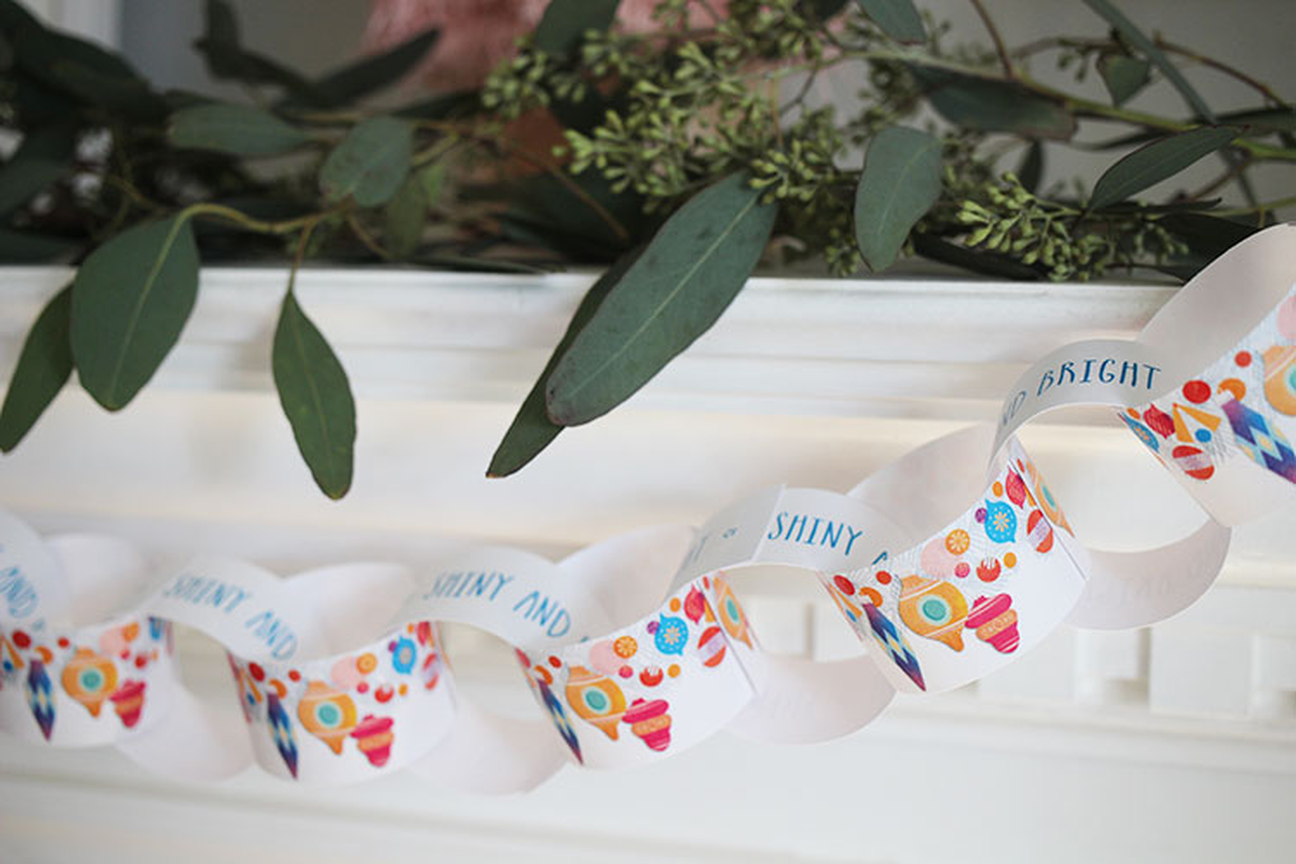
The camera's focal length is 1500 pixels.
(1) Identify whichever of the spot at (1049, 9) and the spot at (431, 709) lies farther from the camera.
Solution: The spot at (1049, 9)
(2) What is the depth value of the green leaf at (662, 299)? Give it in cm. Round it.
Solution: 44 centimetres
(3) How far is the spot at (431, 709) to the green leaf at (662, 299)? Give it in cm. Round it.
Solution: 16 centimetres
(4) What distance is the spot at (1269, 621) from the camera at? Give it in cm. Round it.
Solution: 48 centimetres
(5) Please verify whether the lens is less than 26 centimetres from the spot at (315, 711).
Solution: Nope
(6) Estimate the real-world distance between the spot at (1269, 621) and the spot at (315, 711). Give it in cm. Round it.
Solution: 31 centimetres
